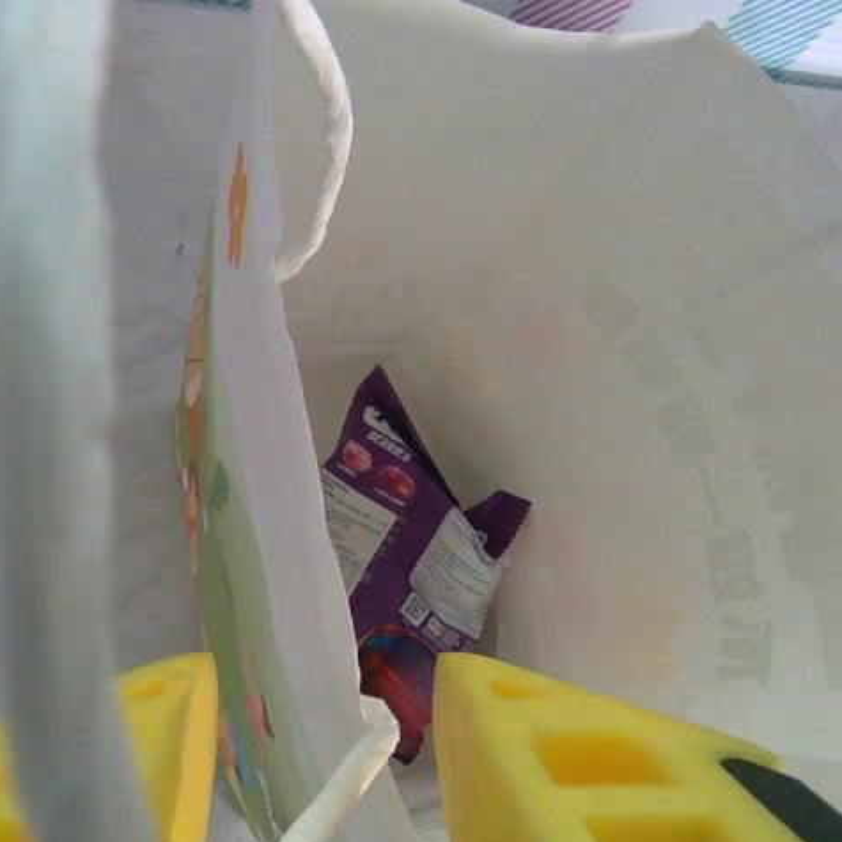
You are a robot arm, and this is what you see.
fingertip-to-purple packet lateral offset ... 0.045 m right
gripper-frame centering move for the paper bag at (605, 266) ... 0.092 m right, then 0.021 m up
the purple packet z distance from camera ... 0.321 m
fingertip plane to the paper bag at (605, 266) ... 0.157 m
